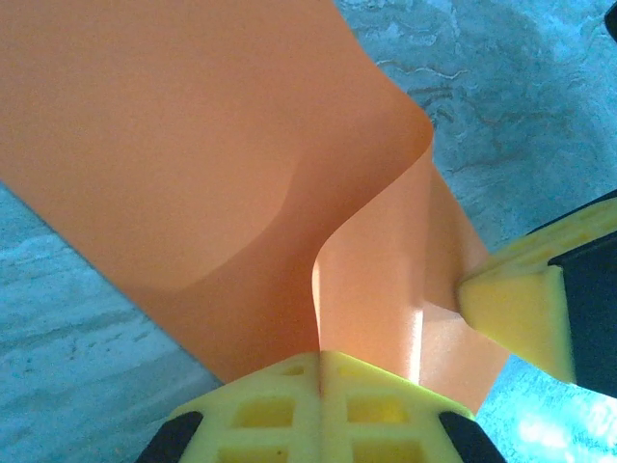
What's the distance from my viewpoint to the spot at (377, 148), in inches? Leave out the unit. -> 4.7
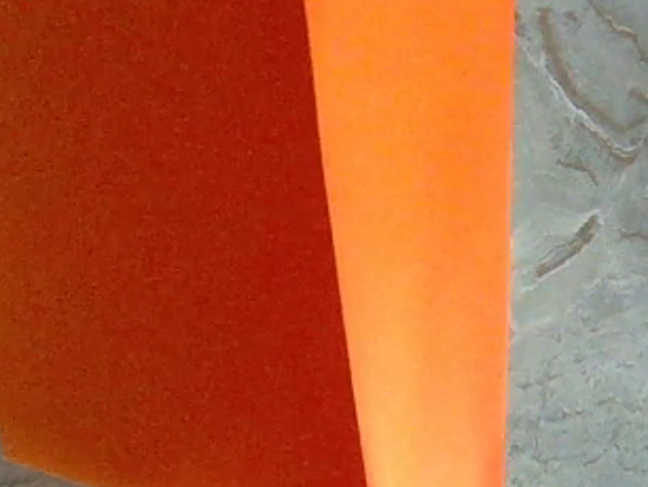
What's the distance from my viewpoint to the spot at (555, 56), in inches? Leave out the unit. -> 6.2
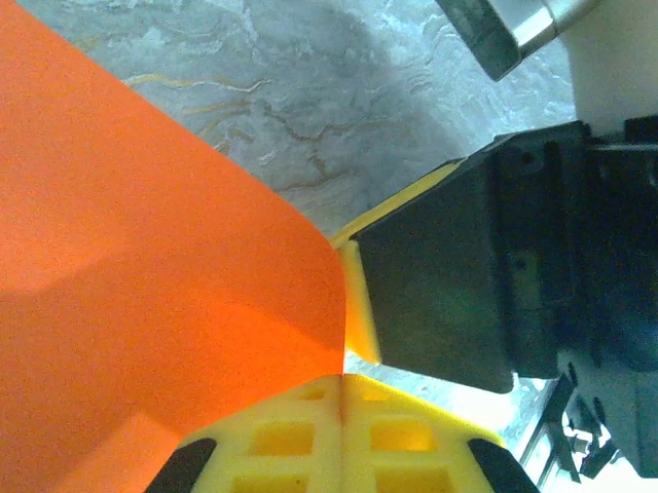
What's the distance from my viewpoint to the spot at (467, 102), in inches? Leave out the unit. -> 8.1
